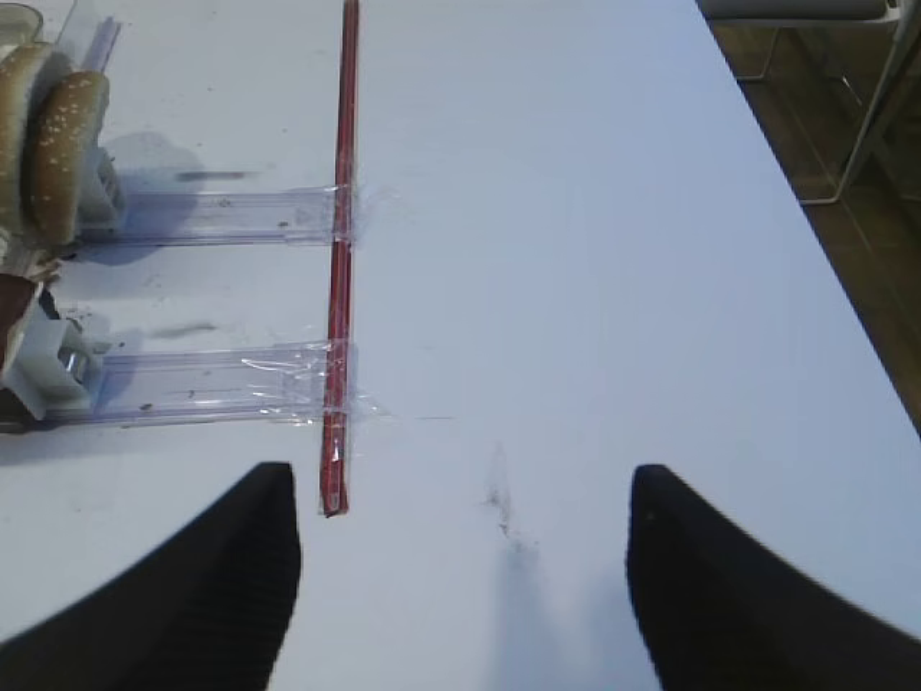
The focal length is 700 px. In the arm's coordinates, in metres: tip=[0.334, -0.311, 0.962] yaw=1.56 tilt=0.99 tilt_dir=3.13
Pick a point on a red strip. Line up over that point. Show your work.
Red strip: at (334, 495)
Spot straight below the gripper: (459, 681)
Error right in the image ≈ -0.053 m
Error up in the image ≈ 0.070 m
Image right, in the arm's axes = (cos(yaw), sin(yaw)) = (cos(1.56), sin(1.56)) = (0.011, 1.000)
Image up, in the arm's axes = (-sin(yaw), cos(yaw)) = (-1.000, 0.011)
Move = error right × image right + error up × image up = -0.053 × (0.011, 1.000) + 0.070 × (-1.000, 0.011) = (-0.071, -0.052) m
Target = tip + move = (0.334, -0.311) + (-0.071, -0.052) = (0.263, -0.363) m
Distance to move = √((-0.071)² + (-0.052)²) = 0.088 m
Lined up before the move (within 0.02 m)? 0.088 ≥ 0.02, so no
